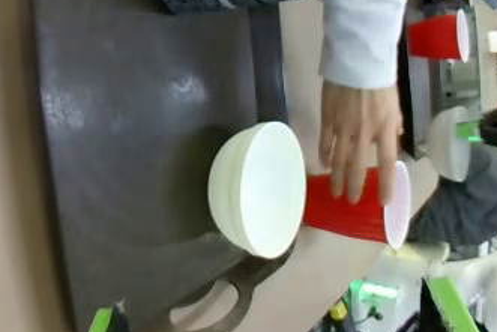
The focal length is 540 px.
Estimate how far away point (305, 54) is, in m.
0.621
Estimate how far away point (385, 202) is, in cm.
48.9
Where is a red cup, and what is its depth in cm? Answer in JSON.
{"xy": [374, 221], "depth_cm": 49.4}
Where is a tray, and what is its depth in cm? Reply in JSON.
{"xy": [147, 87], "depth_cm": 41.2}
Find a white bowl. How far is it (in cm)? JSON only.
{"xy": [257, 176], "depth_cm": 42.0}
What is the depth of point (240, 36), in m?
0.515
